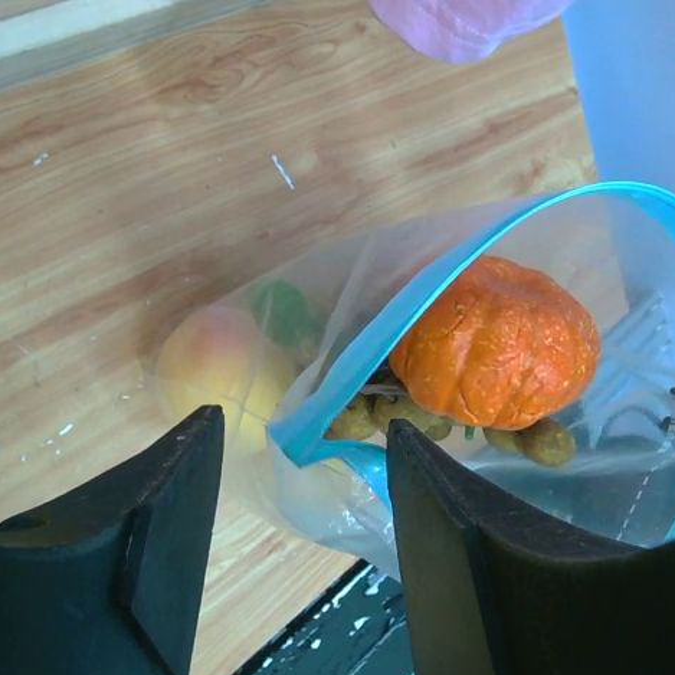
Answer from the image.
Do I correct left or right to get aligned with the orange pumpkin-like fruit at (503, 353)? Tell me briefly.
Pretty sure it's right.
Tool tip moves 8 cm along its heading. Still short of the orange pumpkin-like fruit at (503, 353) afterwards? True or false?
False
